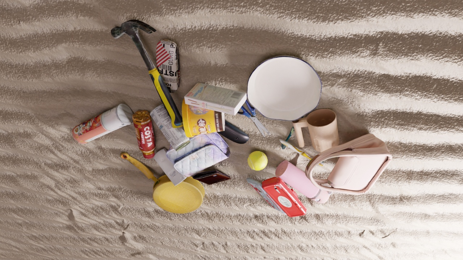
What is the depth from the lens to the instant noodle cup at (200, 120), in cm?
99.1
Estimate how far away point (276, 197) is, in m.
1.132
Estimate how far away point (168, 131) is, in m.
1.002
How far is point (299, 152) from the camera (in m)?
1.057
